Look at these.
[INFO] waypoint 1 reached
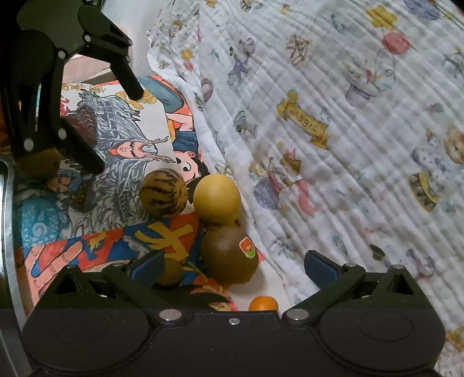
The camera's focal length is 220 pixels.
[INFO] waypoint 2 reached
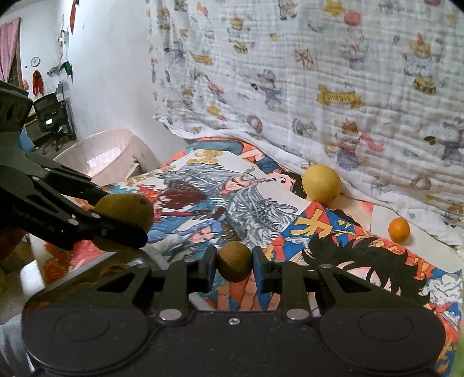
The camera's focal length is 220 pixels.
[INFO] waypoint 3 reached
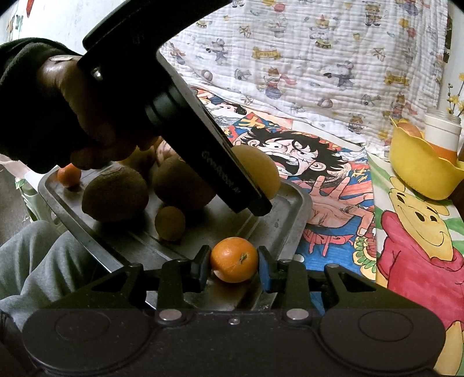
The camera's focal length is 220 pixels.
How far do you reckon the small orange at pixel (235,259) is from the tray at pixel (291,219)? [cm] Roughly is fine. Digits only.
11
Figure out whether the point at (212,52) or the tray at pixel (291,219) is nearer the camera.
tray at pixel (291,219)
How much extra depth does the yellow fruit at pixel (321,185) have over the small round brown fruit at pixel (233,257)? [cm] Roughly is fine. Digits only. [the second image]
16
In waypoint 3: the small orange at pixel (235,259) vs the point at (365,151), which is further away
point at (365,151)
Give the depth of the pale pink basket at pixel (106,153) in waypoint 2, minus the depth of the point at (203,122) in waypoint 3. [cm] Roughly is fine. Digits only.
90
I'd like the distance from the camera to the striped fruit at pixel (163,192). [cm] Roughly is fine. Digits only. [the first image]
20
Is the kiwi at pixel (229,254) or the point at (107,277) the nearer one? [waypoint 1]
point at (107,277)
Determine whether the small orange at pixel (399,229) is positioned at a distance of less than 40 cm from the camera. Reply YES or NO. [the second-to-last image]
YES
